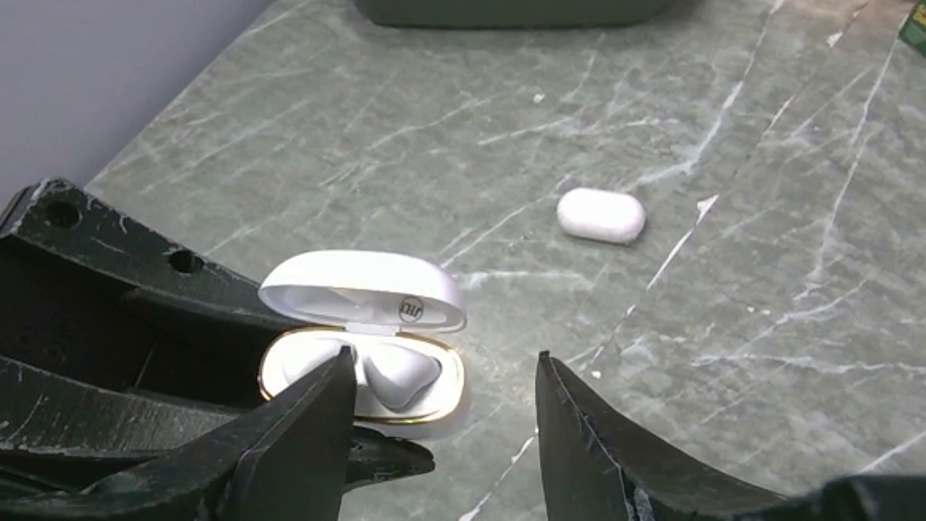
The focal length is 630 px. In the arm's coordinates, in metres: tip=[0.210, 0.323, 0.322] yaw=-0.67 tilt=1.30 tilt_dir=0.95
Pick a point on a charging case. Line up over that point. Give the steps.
Charging case: at (366, 301)
Where the gripper would land: (453, 384)
Gap right in the picture ~ -0.020 m
Gap up in the picture ~ 0.019 m
Picture right, in the arm's axes = (cos(yaw), sin(yaw)) = (cos(-0.67), sin(-0.67)) = (0.784, -0.621)
Picture up, in the arm's axes = (-sin(yaw), cos(yaw)) = (0.621, 0.784)
Move = gap right * picture right + gap up * picture up = -0.020 * (0.784, -0.621) + 0.019 * (0.621, 0.784) = (-0.004, 0.027) m
New position = tip + move = (0.210, 0.323) + (-0.004, 0.027) = (0.206, 0.350) m
Distance to move = sqrt((-0.004)**2 + 0.027**2) = 0.027 m
Already lined up (within 0.02 m)? 0.027 >= 0.02, so no
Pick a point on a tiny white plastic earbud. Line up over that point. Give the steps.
Tiny white plastic earbud: at (397, 372)
Where the gripper would land: (453, 384)
Gap right in the picture ~ -0.013 m
Gap up in the picture ~ 0.001 m
Picture right, in the arm's axes = (cos(yaw), sin(yaw)) = (cos(-0.67), sin(-0.67)) = (0.784, -0.621)
Picture up, in the arm's axes = (-sin(yaw), cos(yaw)) = (0.621, 0.784)
Move = gap right * picture right + gap up * picture up = -0.013 * (0.784, -0.621) + 0.001 * (0.621, 0.784) = (-0.010, 0.009) m
New position = tip + move = (0.210, 0.323) + (-0.010, 0.009) = (0.200, 0.332) m
Distance to move = sqrt((-0.010)**2 + 0.009**2) = 0.013 m
Already lined up (within 0.02 m)? 0.013 < 0.02, so yes
